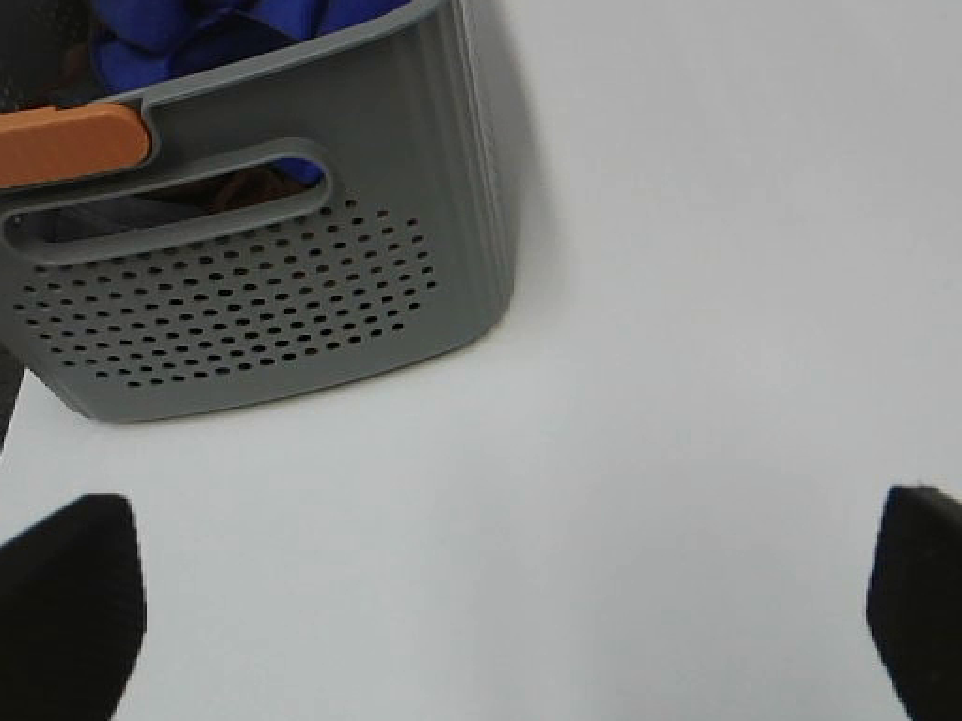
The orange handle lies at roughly 30.0cm from the camera.
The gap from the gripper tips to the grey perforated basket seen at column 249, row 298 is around 28.8cm.
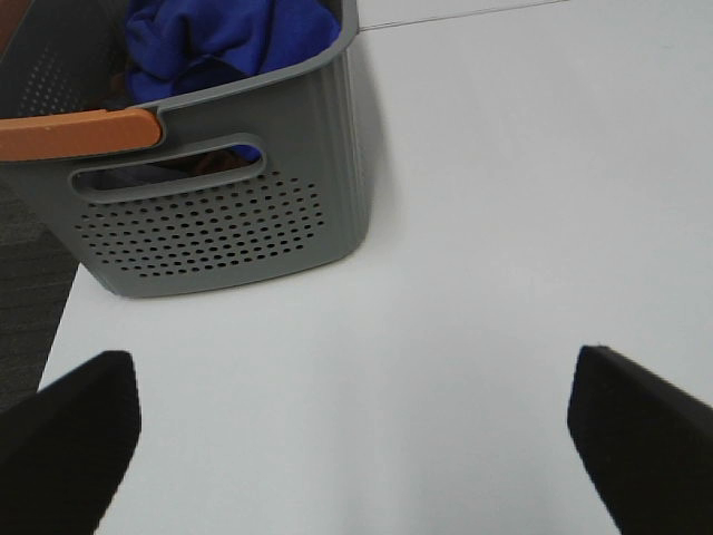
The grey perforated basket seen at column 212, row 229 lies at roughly 38.6cm from the camera.
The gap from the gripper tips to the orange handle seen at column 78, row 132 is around 25.2cm.
